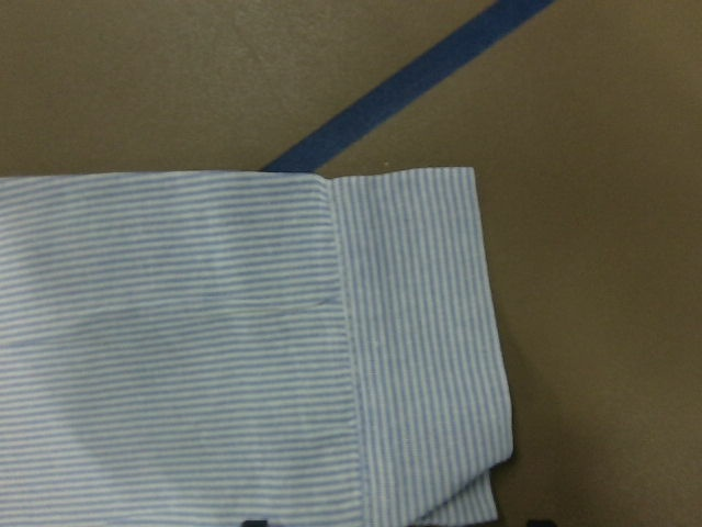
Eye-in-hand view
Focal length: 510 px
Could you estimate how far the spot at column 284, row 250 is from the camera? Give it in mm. 154 mm
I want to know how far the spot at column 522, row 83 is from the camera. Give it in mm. 154 mm
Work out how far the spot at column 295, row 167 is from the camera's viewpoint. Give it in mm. 160 mm
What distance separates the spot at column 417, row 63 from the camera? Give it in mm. 156 mm
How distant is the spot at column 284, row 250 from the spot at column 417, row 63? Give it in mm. 71 mm
